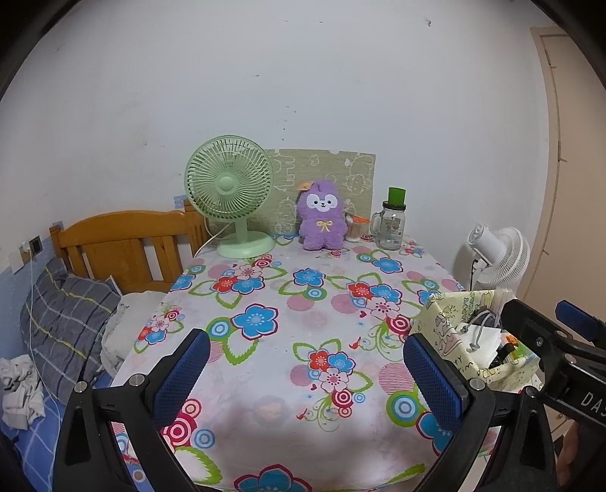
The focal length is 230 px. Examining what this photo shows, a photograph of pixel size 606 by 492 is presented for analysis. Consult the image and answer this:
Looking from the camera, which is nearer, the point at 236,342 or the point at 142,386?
the point at 142,386

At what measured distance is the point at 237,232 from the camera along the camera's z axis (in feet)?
2.117

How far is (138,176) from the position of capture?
0.636m

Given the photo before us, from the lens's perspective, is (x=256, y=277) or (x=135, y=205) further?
(x=135, y=205)

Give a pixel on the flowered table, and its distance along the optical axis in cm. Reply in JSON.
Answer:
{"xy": [288, 303], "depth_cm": 44.3}

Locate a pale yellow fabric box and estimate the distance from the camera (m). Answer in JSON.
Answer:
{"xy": [447, 332], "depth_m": 0.238}

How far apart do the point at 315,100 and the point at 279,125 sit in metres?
0.141

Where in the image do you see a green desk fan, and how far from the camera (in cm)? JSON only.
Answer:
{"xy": [230, 193], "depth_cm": 49.0}

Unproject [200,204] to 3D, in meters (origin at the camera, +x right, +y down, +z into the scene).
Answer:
(-0.252, -0.145, 0.507)

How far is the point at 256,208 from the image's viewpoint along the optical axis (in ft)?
1.820

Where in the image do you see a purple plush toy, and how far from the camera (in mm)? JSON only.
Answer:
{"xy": [321, 217], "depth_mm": 644}

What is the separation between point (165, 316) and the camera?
1.261 ft

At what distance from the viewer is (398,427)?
8.42 inches

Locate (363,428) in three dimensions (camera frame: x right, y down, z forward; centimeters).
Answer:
(6.8, 19.4, 22.0)

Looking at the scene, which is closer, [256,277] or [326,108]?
[256,277]

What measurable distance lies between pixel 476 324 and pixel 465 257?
2.488ft

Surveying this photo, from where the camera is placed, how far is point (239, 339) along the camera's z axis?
13.90 inches

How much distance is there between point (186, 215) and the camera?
0.687m

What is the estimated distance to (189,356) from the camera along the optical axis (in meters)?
0.088

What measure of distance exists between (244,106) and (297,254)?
49.6 centimetres

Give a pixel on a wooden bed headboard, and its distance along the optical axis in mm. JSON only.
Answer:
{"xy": [125, 245], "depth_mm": 714}

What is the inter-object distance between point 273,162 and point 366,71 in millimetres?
448
